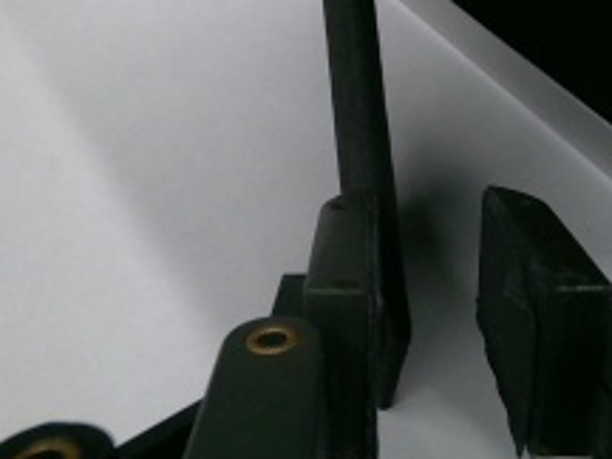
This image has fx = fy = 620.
Q1. Work out whether the white sheet at [32, 140] or the thin strip at [349, 38] is the more distant one.
(A) the thin strip
(B) the white sheet
A1. (B)

Q2. Report the depth value at point [437, 225].
(A) 0.35 metres
(B) 0.16 metres
(C) 0.77 metres
(D) 1.65 metres
A2. (B)

Q3. Need to know the nearer one: point [179, 349] or point [18, 259].
(A) point [18, 259]
(B) point [179, 349]
A3. (B)

Q4. Tell me the distance from the viewpoint to point [177, 117].
(A) 0.05 metres
(B) 0.20 metres
(C) 0.10 metres
(D) 0.43 metres
A4. (B)

Q5. From the white sheet at [32, 140], how far is the thin strip at [349, 38]?
(A) 0.14 metres
(B) 0.25 metres
(C) 0.08 metres
(D) 0.44 metres
A5. (A)

